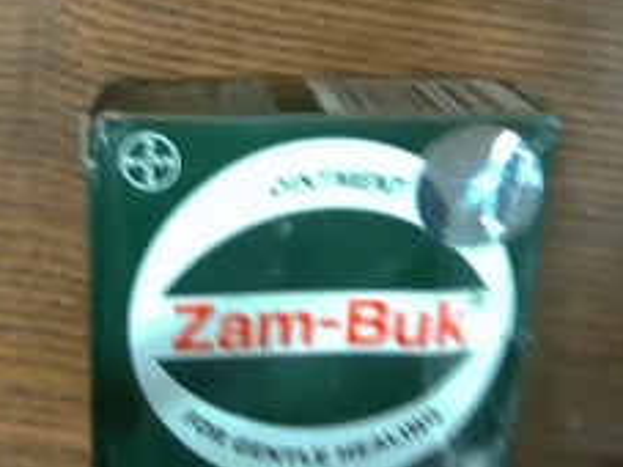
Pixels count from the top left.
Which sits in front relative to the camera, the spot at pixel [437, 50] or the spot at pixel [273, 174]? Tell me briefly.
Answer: The spot at pixel [273, 174], by the look of it.
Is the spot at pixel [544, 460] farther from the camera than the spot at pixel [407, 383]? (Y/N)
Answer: Y
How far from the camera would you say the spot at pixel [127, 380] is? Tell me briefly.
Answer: Close to 12.7 centimetres.
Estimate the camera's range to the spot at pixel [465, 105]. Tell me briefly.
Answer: 12.7 centimetres or so.
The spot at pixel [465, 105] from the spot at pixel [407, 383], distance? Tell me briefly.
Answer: Around 4.1 centimetres, point to point.
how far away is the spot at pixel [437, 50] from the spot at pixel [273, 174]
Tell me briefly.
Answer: Looks like 4.3 centimetres.
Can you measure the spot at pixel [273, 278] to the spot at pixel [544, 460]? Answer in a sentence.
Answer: I get 8.0 centimetres.
